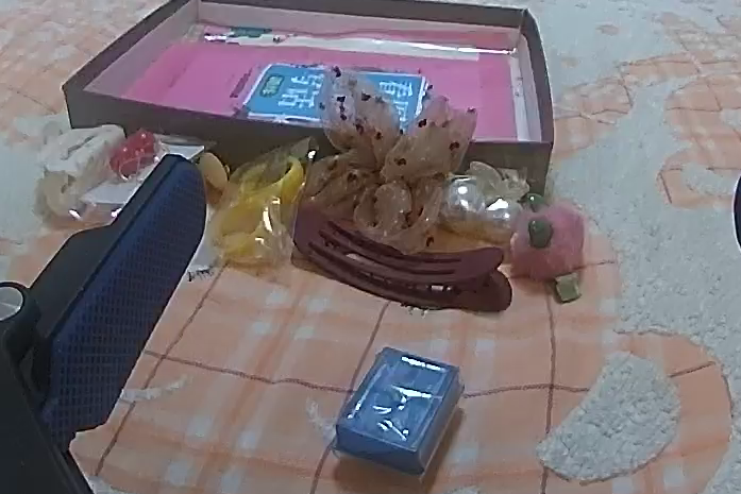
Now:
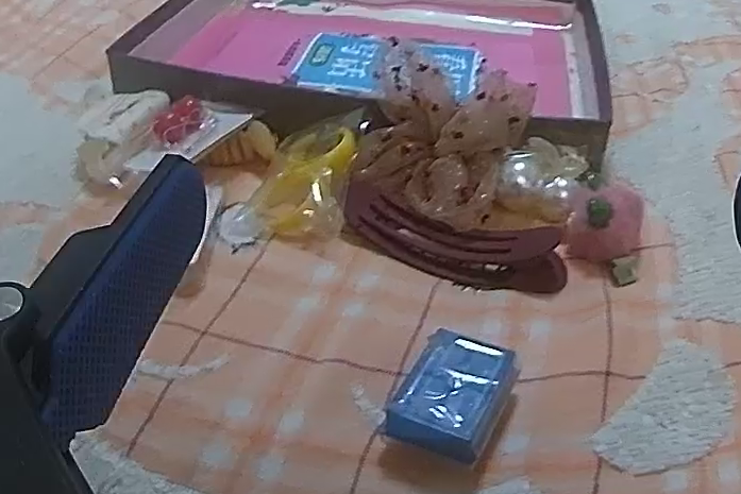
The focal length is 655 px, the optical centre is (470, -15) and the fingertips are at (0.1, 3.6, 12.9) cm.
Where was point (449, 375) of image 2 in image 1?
[395, 391]
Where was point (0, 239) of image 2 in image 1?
out of view
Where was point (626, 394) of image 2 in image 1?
[570, 406]
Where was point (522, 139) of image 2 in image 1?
[463, 164]
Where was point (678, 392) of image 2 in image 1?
[622, 402]
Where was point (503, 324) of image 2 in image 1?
[449, 342]
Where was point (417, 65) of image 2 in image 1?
[360, 94]
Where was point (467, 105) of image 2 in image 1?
[409, 132]
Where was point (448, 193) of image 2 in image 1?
[393, 218]
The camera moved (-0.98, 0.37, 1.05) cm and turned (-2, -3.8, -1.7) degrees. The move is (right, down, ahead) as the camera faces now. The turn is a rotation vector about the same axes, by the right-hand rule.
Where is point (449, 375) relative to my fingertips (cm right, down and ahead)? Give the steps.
Same point in image 1: (395, 391)
Lens distortion: too large to triangulate
Depth by eye ≈ 18.1 cm
Right of the camera ≈ -0.7 cm
Down from the camera ≈ 12.4 cm
From the fingertips = (right, down, depth) - fingertips = (-0.7, 12.4, 18.1) - (0.1, 3.6, 12.9) = (-0.8, 8.8, 5.2) cm
Between the fingers? no
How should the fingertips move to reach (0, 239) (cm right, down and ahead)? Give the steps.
Same point in image 1: out of view, so can't triangulate
Depth by eye ≈ 22.8 cm
Right of the camera ≈ -21.8 cm
Down from the camera ≈ 11.8 cm
From the fingertips = (right, down, depth) - fingertips = (-21.8, 11.8, 22.8) - (0.1, 3.6, 12.9) = (-21.9, 8.2, 9.9) cm
Between the fingers? no
